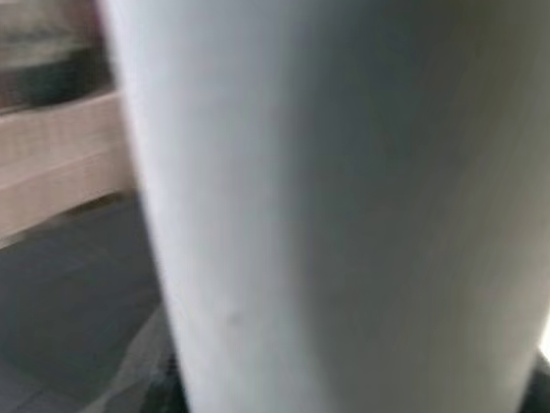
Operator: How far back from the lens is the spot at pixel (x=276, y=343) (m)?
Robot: 0.056
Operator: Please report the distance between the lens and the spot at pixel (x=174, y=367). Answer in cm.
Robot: 6.6
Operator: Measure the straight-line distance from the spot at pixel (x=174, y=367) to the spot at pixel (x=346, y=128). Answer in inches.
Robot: 1.9
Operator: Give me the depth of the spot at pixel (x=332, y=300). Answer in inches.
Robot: 2.0
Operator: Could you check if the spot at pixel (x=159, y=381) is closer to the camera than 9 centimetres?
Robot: Yes.
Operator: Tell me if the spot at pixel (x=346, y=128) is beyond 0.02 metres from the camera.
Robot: Yes.
